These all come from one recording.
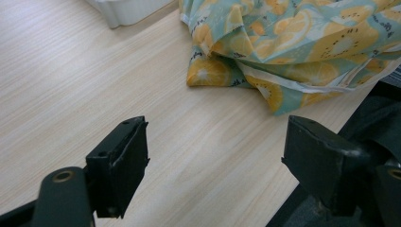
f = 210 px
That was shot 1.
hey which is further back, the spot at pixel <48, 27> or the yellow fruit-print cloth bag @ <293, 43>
The spot at pixel <48, 27>.
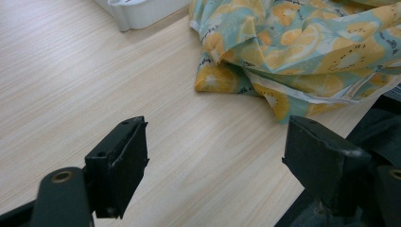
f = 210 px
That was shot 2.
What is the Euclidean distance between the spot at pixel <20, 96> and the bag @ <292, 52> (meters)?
About 0.255 m.
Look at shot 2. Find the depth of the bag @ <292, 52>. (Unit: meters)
About 0.139 m.
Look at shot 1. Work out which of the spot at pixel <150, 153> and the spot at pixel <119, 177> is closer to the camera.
The spot at pixel <119, 177>.
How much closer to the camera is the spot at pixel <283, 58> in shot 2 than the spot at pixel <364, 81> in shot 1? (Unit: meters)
0.037 m.
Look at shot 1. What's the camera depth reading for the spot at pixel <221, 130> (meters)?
About 0.179 m.
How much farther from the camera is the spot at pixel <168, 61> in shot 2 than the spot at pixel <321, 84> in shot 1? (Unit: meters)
0.060 m.
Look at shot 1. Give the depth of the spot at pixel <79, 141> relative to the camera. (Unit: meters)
About 0.177 m.
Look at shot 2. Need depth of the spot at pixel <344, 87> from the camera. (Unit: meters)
About 0.179 m.
